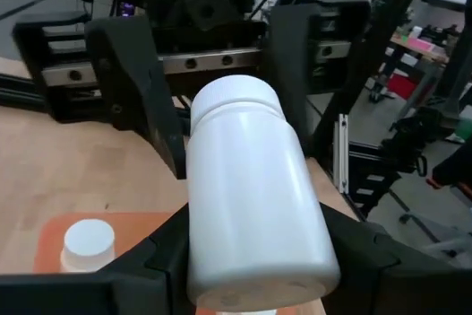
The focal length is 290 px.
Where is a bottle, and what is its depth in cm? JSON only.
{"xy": [262, 262], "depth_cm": 6.4}
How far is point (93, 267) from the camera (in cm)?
21.3
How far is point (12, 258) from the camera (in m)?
0.26
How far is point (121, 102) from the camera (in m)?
0.15
